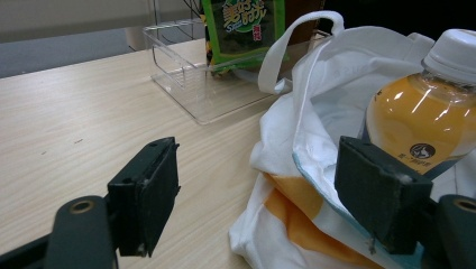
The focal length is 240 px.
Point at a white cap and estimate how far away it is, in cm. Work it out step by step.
Position in the image: (450, 58)
Opposite edges: (449, 29), (449, 79)
Size in the image = 79 - 29 = 50 px
Real size ≈ 2.5 cm
Depth = focal length · real size / size in the image = 240 · 2.5 / 50 = 12.0 cm
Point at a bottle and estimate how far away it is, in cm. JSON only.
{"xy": [420, 114], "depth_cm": 13.3}
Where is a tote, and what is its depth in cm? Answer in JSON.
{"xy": [296, 231], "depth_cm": 19.6}
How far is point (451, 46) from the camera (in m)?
0.12
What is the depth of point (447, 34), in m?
0.12
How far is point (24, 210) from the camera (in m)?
0.20
